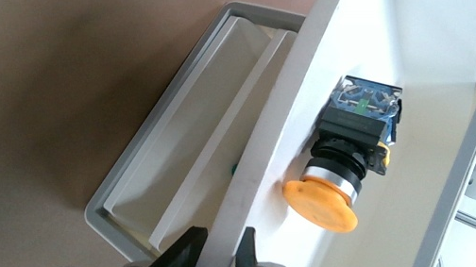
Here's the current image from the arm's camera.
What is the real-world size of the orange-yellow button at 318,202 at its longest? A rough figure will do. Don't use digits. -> Four centimetres
